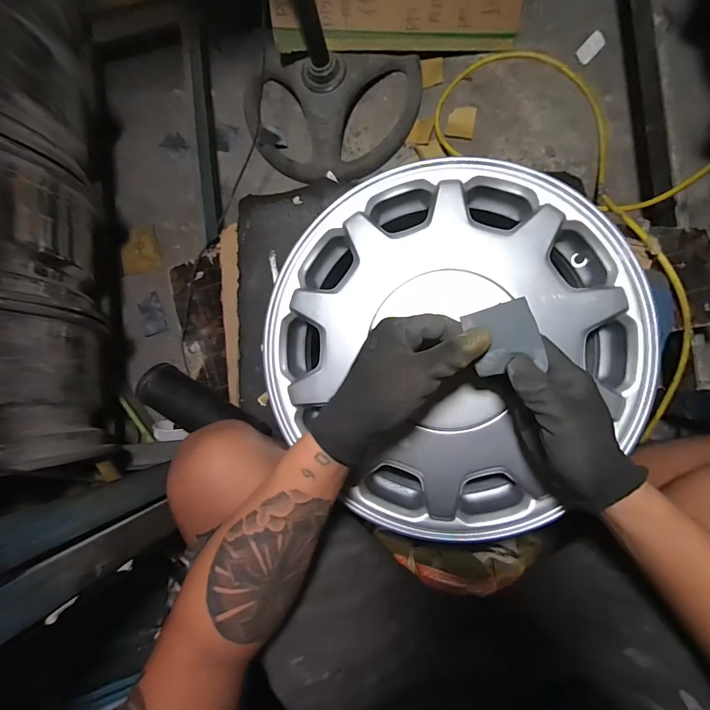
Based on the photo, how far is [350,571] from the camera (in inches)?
16.59

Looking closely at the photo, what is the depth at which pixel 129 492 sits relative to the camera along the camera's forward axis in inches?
17.96

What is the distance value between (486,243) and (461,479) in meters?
0.266

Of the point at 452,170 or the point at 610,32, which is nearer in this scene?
the point at 452,170

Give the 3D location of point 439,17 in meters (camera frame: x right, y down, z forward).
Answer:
(0.176, -0.706, 0.772)

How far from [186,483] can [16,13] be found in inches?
30.30

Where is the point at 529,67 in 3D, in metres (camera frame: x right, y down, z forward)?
(0.380, -0.626, 0.804)

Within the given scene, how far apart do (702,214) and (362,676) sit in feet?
3.274

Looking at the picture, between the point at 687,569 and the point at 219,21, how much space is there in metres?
1.184

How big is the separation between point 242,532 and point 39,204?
2.169 feet

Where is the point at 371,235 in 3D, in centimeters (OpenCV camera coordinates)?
(1.9, -13.8, 42.7)

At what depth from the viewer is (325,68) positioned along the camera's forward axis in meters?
0.767

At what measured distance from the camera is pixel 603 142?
2.454 ft

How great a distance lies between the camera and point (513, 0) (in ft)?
2.495

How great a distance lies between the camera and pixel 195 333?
2.323ft

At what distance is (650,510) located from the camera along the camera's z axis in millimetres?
276

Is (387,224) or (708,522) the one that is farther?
(387,224)

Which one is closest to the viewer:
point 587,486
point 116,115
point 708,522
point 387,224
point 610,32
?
point 587,486

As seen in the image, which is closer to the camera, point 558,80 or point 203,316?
point 203,316

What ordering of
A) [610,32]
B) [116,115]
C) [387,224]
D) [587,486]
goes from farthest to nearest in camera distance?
[116,115]
[610,32]
[387,224]
[587,486]

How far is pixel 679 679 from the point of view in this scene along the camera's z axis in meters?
0.320

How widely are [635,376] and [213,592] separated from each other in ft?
1.490

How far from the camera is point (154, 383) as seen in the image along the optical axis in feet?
2.066
